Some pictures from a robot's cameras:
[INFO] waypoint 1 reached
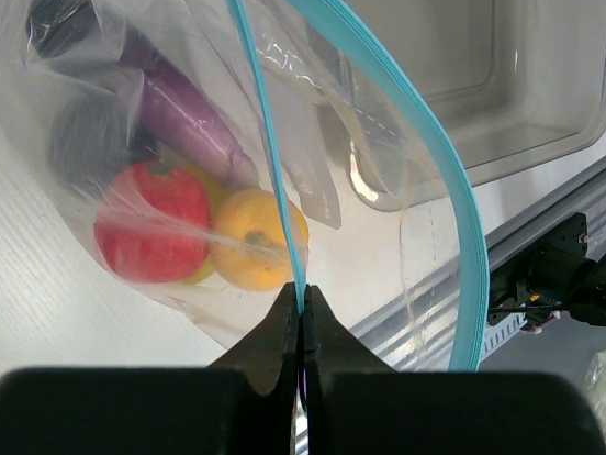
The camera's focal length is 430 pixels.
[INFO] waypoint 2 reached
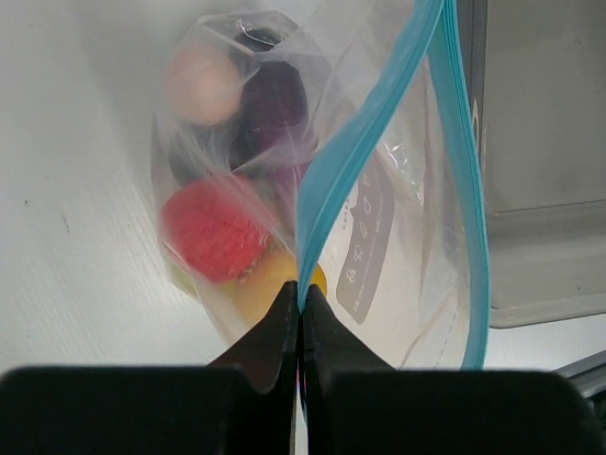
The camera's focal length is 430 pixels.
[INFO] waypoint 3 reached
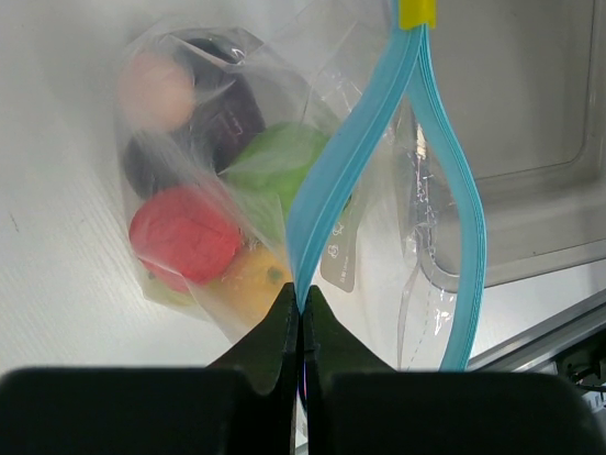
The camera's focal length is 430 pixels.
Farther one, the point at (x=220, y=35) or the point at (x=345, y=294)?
The point at (x=345, y=294)

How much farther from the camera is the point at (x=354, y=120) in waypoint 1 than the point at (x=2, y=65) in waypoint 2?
3 in

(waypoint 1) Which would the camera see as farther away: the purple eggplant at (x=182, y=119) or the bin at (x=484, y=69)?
The bin

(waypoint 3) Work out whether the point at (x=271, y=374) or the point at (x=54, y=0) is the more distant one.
The point at (x=54, y=0)

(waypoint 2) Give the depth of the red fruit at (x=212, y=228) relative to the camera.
12 in

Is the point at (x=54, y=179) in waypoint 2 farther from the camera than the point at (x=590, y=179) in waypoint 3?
No

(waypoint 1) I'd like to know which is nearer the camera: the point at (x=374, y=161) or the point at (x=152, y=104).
The point at (x=152, y=104)

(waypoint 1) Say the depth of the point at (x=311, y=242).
16 in

